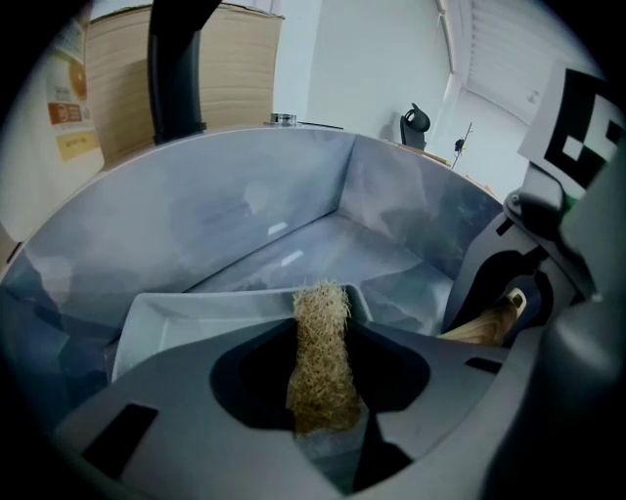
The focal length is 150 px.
Between pixel (408, 328) and the tan fibre scrubber located at (320, 367), the one closer to the camera is the tan fibre scrubber located at (320, 367).
From where the picture was taken, pixel (371, 195) is about 21.1 cm away.
Measured from the camera, pixel (341, 218) is 25.3 cm away.
The distance between the lens and pixel (421, 289) is 15.9 cm.
Comparing pixel (379, 272) with pixel (324, 144), the object at greater depth is pixel (379, 272).
The tan fibre scrubber located at (320, 367) lies at a distance from pixel (421, 289) of about 15.5 cm.
Pixel (259, 221) lies at roughly 15.4 cm from the camera.
The segment joining pixel (324, 144) and pixel (371, 195) has a length of 10.5 cm.
